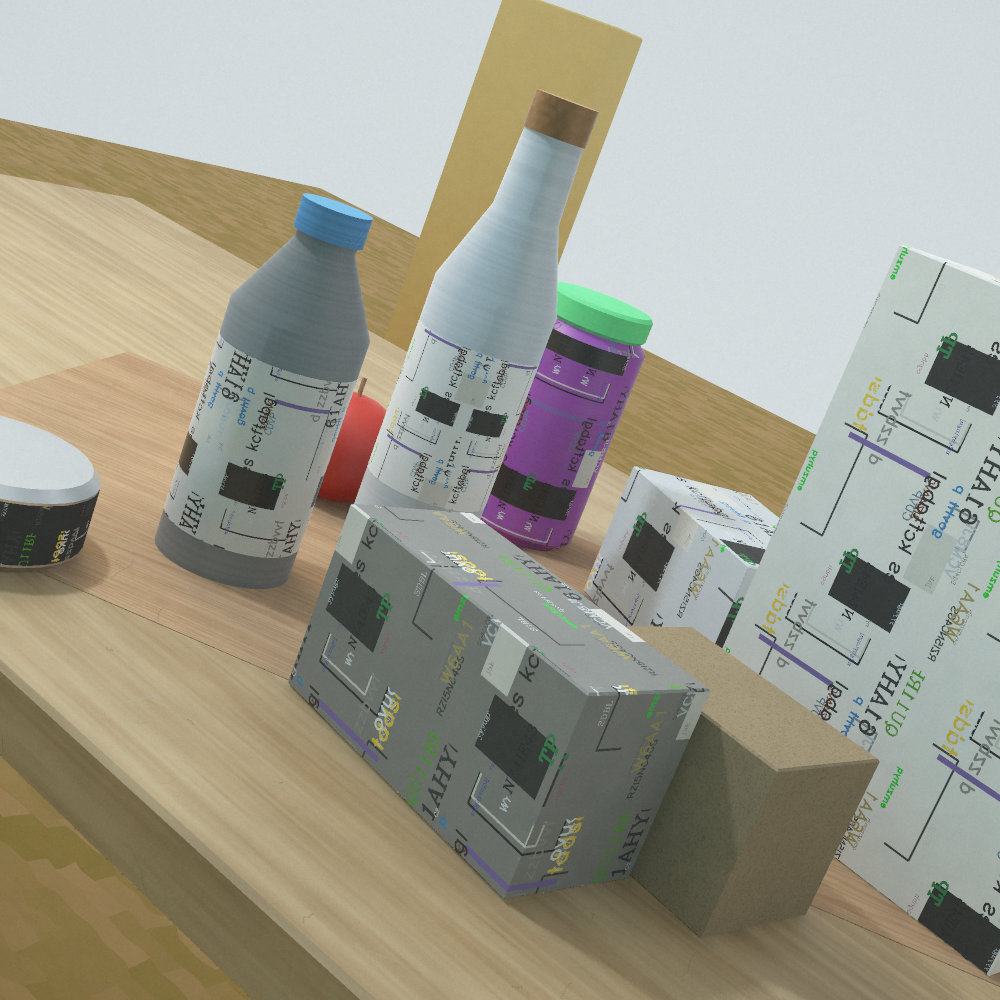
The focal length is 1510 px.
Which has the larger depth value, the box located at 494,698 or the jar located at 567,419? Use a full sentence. As for the box located at 494,698 and the jar located at 567,419, the farther away is the jar.
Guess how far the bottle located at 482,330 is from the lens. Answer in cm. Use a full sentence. The range from the camera to the bottle located at 482,330 is 67.7 centimeters.
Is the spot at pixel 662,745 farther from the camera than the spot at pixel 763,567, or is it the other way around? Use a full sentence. Between the spot at pixel 662,745 and the spot at pixel 763,567, the one lying at greater depth is the spot at pixel 763,567.
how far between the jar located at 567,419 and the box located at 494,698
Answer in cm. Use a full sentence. The 3D distance between the jar located at 567,419 and the box located at 494,698 comes to 33.2 centimeters.
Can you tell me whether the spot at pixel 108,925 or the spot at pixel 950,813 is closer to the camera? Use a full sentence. Checking the spot at pixel 108,925 against the spot at pixel 950,813, the one with less depth is the spot at pixel 950,813.
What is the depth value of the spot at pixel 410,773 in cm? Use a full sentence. Looking through the camera, the spot at pixel 410,773 is about 51.3 centimeters away.
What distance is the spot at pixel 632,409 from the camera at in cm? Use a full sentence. The spot at pixel 632,409 is at a depth of 463.2 centimeters.
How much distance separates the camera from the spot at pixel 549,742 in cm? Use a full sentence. Relative to the camera, the spot at pixel 549,742 sits at a depth of 46.8 centimeters.
